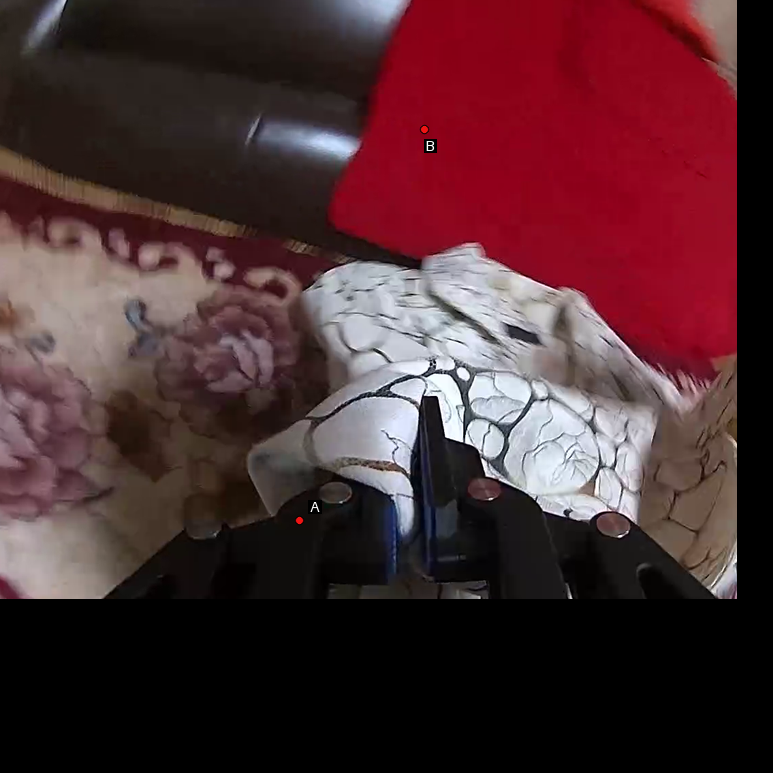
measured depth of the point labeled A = 3 inches.
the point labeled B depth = 17 inches.
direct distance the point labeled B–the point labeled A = 17 inches.
